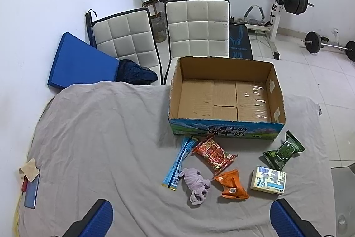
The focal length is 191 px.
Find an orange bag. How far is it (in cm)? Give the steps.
Location: (231, 184)
Opposite edges: (225, 172), (237, 199)
Size in the image = sqrt((237 - 225)^2 + (199 - 172)^2) = 30 px
Actual size ≈ 8.1 cm
Distance = focal length * actual size / size in the image = 191 * 8.1 / 30 = 51.6 cm
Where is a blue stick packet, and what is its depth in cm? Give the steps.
Location: (179, 162)
Opposite edges: (168, 187), (191, 137)
Size in the image = sqrt((191 - 168)^2 + (187 - 137)^2) = 55 px
Actual size ≈ 16.3 cm
Distance = focal length * actual size / size in the image = 191 * 16.3 / 55 = 56.6 cm
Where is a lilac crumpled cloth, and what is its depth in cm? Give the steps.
Location: (196, 186)
Opposite edges: (190, 167), (204, 201)
Size in the image = sqrt((204 - 190)^2 + (201 - 167)^2) = 37 px
Actual size ≈ 9.9 cm
Distance = focal length * actual size / size in the image = 191 * 9.9 / 37 = 51.1 cm
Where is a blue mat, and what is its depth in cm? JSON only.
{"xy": [80, 63], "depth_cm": 79.7}
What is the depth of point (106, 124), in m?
0.628
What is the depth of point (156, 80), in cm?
111.6
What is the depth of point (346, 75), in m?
1.675
